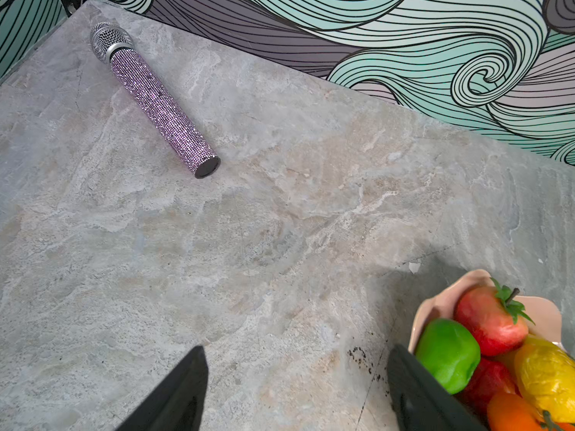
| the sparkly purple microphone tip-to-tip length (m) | 0.232 |
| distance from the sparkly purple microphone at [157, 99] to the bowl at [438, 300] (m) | 0.390 |
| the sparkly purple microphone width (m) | 0.038 |
